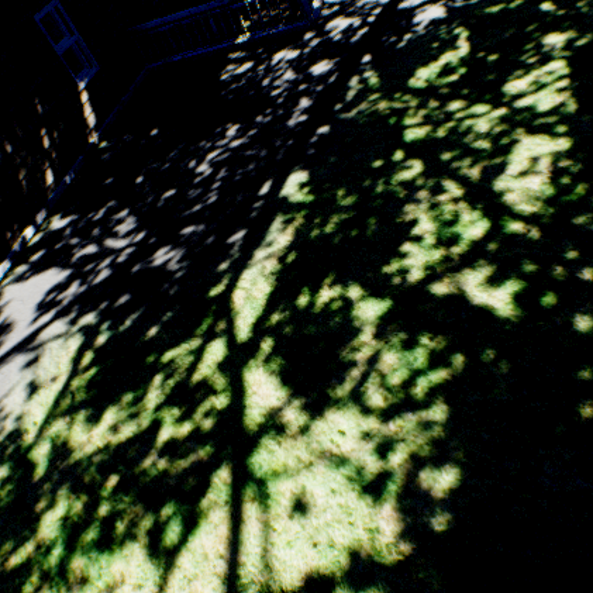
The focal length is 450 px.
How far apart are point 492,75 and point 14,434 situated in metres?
9.05

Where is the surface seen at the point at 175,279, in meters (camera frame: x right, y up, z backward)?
(-1.82, 0.26, -6.72)

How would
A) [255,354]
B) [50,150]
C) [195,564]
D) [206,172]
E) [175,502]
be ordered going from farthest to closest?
[50,150]
[206,172]
[255,354]
[175,502]
[195,564]

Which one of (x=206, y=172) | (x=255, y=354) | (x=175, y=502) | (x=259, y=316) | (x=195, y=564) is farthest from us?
(x=206, y=172)

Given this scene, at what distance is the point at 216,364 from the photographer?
550 cm

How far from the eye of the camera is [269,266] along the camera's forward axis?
6.29 meters

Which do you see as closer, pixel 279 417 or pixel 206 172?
pixel 279 417

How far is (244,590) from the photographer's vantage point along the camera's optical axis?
3887mm

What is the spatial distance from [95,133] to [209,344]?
763 cm

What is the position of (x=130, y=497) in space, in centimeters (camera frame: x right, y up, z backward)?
(-174, -210, -473)

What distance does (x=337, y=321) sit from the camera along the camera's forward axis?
211 inches

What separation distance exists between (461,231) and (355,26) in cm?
749

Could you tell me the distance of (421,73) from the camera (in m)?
8.33

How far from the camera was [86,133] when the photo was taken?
10372 millimetres

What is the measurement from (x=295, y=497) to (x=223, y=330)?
7.62 ft

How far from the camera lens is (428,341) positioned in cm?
485

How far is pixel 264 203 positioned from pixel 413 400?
4109mm

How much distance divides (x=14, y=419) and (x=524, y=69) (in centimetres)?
934

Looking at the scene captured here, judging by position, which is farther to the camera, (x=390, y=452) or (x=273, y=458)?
(x=273, y=458)

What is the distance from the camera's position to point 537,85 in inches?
279

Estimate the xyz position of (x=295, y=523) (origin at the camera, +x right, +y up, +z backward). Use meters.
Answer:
(-0.01, -2.04, -4.11)

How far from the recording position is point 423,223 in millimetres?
5952

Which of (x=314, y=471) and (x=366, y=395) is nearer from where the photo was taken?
(x=314, y=471)
